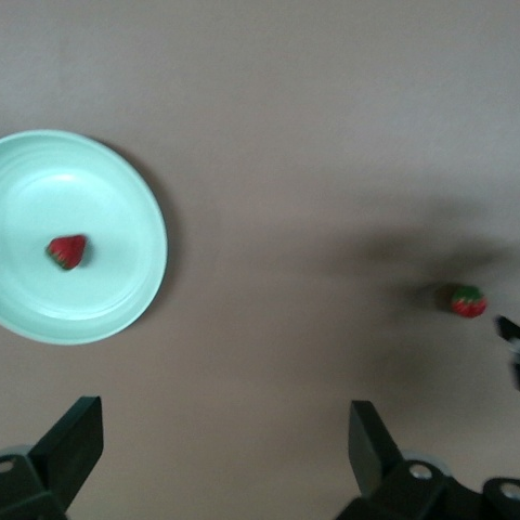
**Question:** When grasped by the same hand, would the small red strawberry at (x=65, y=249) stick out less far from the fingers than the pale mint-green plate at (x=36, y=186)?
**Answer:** Yes.

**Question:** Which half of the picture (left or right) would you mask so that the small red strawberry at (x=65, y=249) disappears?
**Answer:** Left.

